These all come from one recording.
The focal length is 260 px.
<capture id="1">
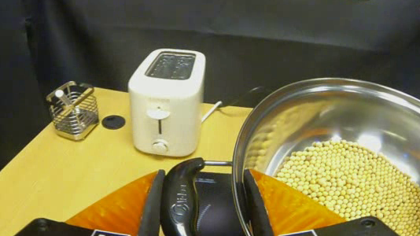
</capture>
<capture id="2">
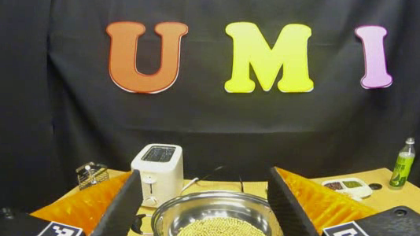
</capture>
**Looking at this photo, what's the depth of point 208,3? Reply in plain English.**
About 909 millimeters from the camera.

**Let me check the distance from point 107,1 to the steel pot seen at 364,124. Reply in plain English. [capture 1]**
They're about 700 millimeters apart.

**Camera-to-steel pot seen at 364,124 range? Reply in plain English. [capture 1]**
Close to 259 millimeters.

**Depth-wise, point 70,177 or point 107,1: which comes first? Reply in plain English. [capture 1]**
Point 70,177 is closer to the camera.

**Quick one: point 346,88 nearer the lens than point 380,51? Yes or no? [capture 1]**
yes

